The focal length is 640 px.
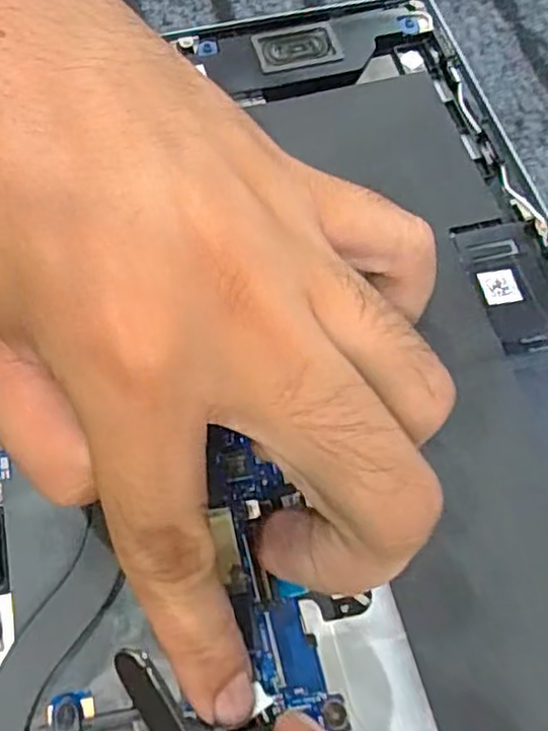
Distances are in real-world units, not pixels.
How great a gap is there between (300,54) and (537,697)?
0.190 m

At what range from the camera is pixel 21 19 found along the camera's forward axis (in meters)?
0.112

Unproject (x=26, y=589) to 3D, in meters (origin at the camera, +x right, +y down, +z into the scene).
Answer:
(-0.063, 0.054, 0.165)

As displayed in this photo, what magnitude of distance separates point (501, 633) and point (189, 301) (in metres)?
0.119

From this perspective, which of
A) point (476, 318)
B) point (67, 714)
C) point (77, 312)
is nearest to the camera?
point (77, 312)

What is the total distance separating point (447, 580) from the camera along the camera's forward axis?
18.3cm

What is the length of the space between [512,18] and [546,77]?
0.097 ft

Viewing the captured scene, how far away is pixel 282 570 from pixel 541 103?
186 mm

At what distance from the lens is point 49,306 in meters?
0.108

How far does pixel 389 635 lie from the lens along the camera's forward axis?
17.9 cm

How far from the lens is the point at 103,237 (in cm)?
10.8

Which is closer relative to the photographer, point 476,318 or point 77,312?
point 77,312

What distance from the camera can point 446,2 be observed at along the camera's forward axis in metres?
0.250

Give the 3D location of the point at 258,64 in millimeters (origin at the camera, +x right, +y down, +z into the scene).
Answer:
(-5, -107, 214)

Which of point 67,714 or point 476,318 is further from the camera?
point 476,318

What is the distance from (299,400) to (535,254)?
0.122 metres

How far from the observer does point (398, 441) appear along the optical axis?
124 millimetres

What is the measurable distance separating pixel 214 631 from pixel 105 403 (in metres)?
0.059

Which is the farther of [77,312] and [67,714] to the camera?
[67,714]

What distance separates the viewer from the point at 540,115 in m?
0.239

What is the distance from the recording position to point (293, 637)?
0.570ft

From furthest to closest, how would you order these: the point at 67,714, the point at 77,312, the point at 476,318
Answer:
the point at 476,318 → the point at 67,714 → the point at 77,312

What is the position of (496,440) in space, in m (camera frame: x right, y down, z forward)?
(0.055, 0.016, 0.194)
